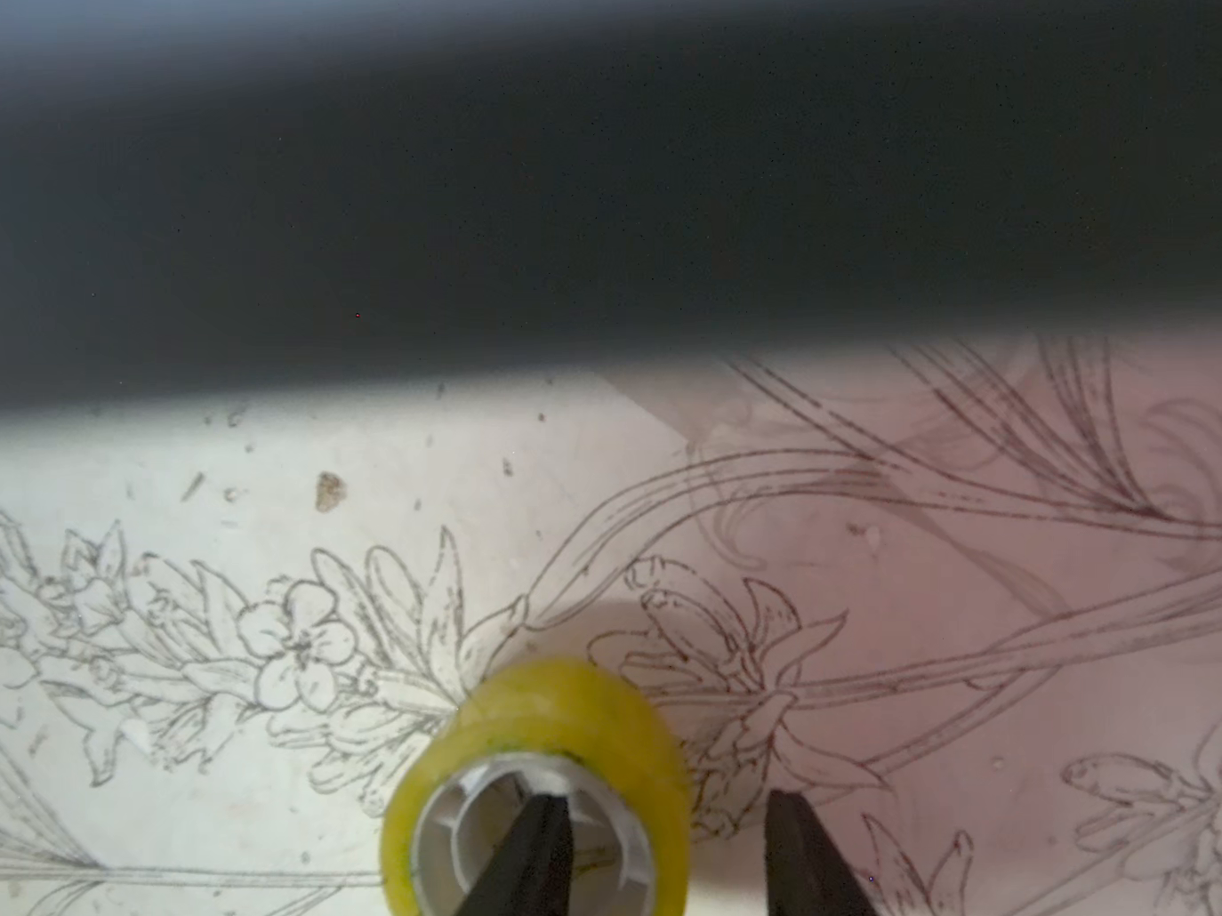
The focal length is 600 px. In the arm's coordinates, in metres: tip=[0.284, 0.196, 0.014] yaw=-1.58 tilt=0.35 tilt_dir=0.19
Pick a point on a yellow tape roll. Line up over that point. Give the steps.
Yellow tape roll: at (569, 706)
Going straight down, the gripper lands at: (673, 833)
Error right in the image ≈ -0.015 m
Error up in the image ≈ 0.021 m
Image right, in the arm's axes = (cos(yaw), sin(yaw)) = (cos(-1.58), sin(-1.58)) = (-0.009, -1.000)
Image up, in the arm's axes = (-sin(yaw), cos(yaw)) = (1.000, -0.009)
Move = error right × image right + error up × image up = -0.015 × (-0.009, -1.000) + 0.021 × (1.000, -0.009) = (0.021, 0.015) m
New position = tip + move = (0.284, 0.196) + (0.021, 0.015) = (0.305, 0.211) m
Length of the move = √(0.021² + 0.015²) = 0.026 m
Already lined up (within 0.02 m)? 0.026 ≥ 0.02, so no
